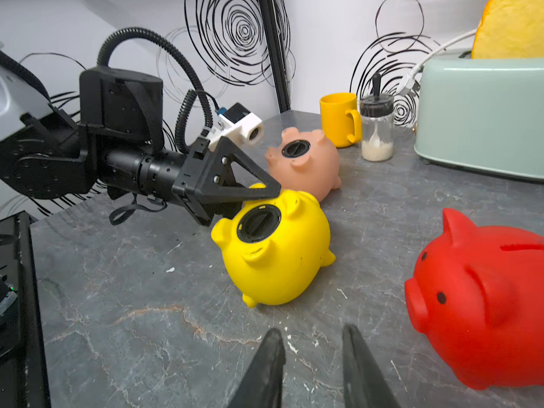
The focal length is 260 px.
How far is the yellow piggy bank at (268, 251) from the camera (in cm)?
24.6
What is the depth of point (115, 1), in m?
0.579
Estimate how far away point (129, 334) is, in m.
0.285
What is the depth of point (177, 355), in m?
0.259
